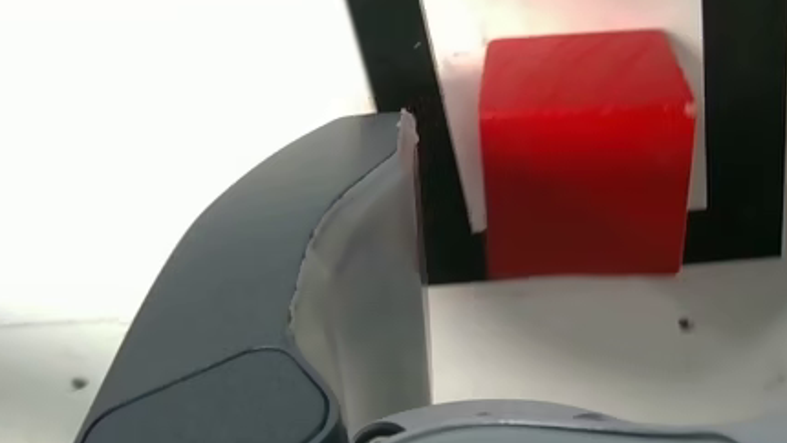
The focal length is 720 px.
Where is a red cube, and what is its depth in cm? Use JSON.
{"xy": [588, 116], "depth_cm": 13.1}
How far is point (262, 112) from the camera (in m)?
0.189
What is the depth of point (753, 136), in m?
0.171
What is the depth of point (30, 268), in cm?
23.4
